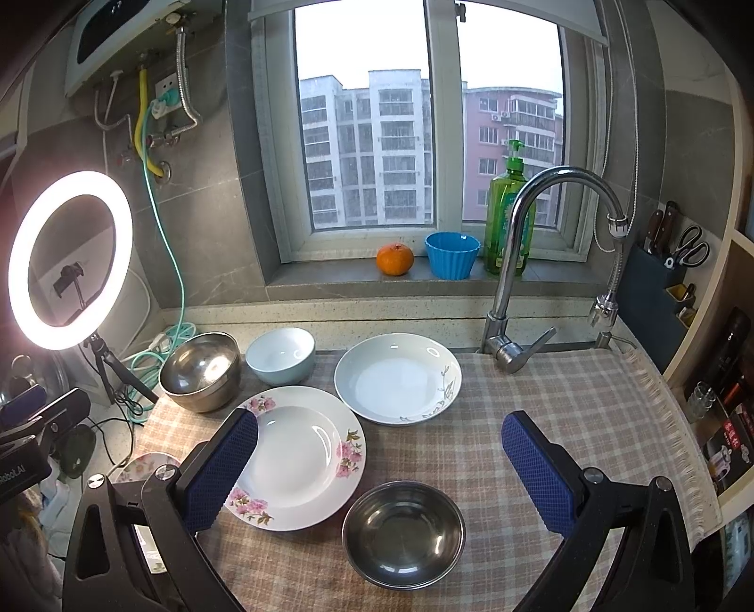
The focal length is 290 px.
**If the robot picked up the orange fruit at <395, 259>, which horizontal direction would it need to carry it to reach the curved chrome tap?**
right

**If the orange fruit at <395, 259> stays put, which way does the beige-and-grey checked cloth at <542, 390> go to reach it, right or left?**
left

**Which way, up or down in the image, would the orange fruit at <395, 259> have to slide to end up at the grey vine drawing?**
down

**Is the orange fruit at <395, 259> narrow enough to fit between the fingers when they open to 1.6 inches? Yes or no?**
No

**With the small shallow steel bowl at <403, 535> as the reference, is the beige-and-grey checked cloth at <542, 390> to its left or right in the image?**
right

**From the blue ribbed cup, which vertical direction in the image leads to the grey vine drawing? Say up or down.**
down

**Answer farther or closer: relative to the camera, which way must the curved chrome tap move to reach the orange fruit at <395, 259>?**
farther

